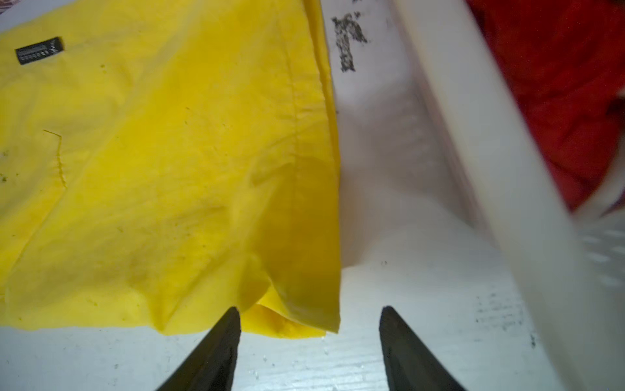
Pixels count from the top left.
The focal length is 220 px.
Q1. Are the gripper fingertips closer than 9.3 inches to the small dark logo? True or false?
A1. False.

